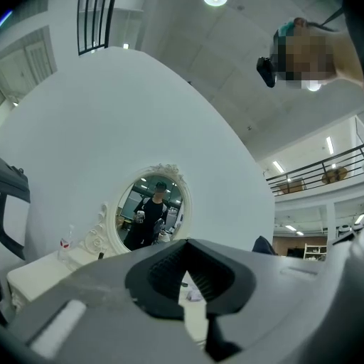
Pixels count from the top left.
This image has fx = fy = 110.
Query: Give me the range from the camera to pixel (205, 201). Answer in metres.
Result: Roughly 0.846 m
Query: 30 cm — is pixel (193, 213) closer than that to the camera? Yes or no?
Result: No
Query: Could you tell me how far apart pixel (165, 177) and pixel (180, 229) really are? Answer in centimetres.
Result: Roughly 38.2 cm
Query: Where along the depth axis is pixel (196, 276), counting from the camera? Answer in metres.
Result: Roughly 0.082 m
